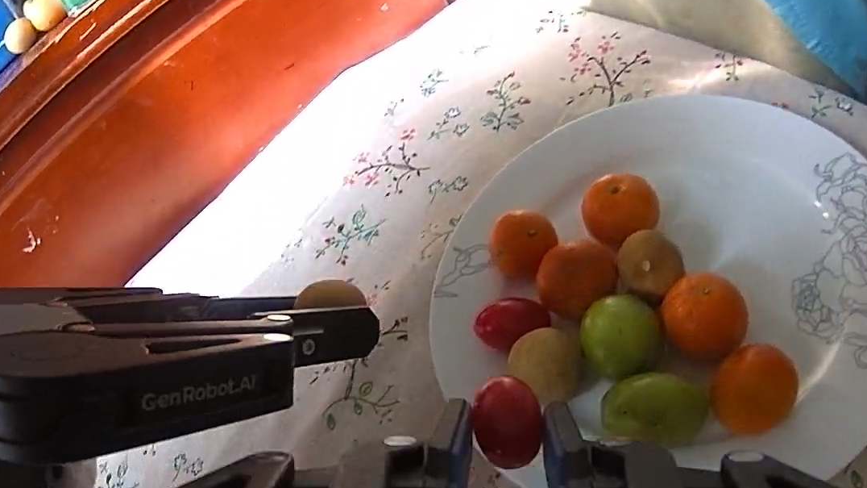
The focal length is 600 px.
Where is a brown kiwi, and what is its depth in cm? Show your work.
Pixel: (649, 260)
Opposite edges: (624, 241), (671, 287)
Apparent span = √((671 - 624)² + (287 - 241)²) = 66 px
Actual span ≈ 2.5 cm
Depth = focal length · actual span / apparent span = 600 · 2.5 / 66 = 22.7 cm
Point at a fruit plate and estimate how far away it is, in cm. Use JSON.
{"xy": [770, 202], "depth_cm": 24.1}
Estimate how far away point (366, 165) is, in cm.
35.7
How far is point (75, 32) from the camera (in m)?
0.269
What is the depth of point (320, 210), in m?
0.347
